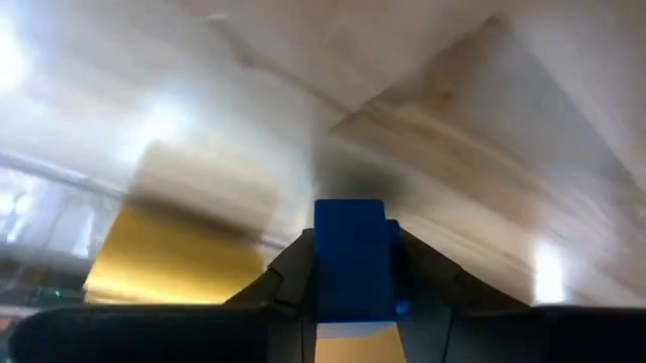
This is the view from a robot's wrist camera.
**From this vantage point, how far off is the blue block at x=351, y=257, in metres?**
Around 0.080 metres.

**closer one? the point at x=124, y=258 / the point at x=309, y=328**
The point at x=309, y=328.

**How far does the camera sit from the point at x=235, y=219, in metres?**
Around 0.123 metres.

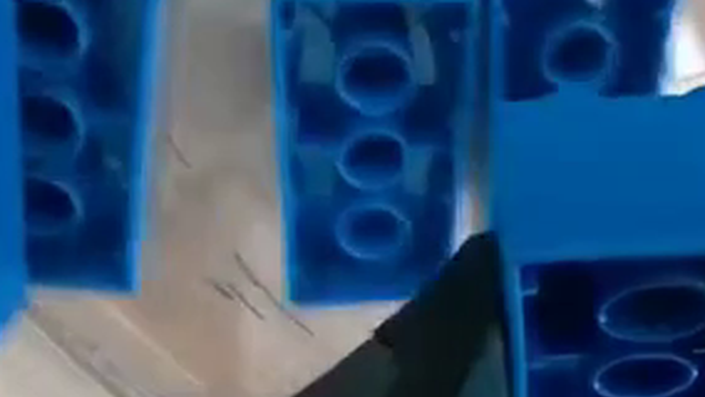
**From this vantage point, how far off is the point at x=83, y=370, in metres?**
Around 0.218 metres.

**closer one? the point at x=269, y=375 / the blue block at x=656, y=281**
The blue block at x=656, y=281.

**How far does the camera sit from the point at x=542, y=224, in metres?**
Around 0.070 metres.

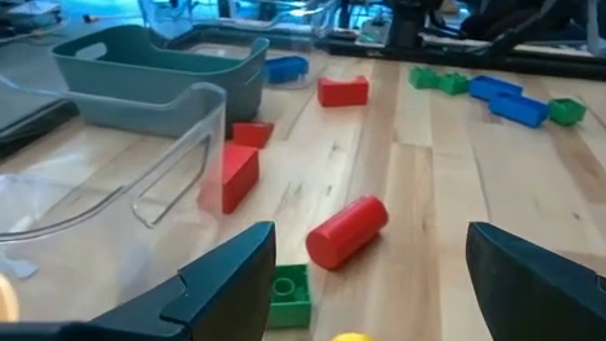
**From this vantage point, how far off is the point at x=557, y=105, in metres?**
Around 0.491 metres.

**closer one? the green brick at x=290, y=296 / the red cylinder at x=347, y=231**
The green brick.

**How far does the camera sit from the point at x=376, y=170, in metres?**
Around 0.397 metres.

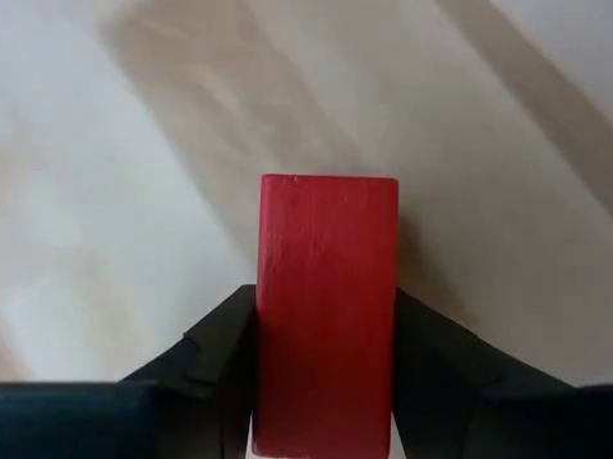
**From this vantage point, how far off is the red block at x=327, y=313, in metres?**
Around 0.081 metres.

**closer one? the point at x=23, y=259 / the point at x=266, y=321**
The point at x=266, y=321.

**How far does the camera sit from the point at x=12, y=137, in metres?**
Around 0.141 metres.

